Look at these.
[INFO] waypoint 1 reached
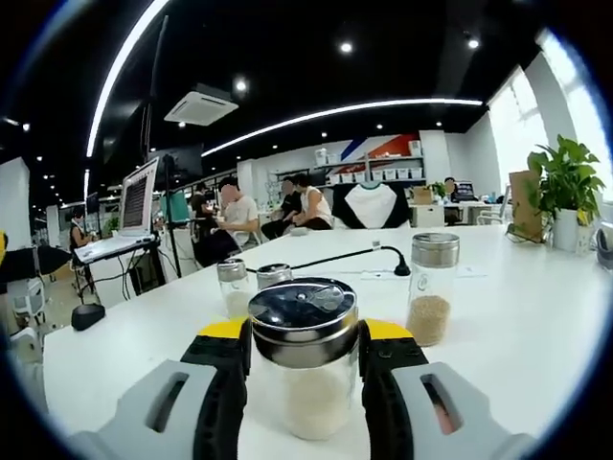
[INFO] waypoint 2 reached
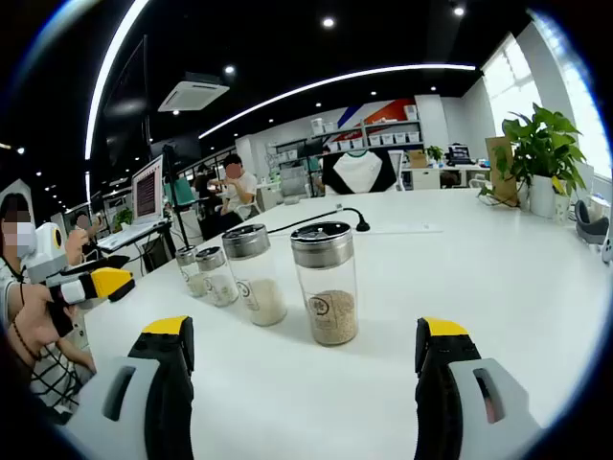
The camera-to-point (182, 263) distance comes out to 29.8 centimetres.
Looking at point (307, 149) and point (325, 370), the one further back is point (307, 149).
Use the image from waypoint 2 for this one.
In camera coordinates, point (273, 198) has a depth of 347.5 centimetres.
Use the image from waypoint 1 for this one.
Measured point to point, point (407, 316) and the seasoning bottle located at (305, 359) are 17.4 centimetres apart.
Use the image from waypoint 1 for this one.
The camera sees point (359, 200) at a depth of 116.2 centimetres.
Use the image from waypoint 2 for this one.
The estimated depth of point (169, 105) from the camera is 219.9 centimetres.
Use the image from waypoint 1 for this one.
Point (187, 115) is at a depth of 239.2 centimetres.
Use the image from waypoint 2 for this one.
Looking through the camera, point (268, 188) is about 361.8 centimetres away.
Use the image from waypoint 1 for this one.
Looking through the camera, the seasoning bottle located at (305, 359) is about 7.4 centimetres away.
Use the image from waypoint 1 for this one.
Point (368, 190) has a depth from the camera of 117.2 centimetres.
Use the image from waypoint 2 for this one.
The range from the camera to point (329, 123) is 496.4 centimetres.
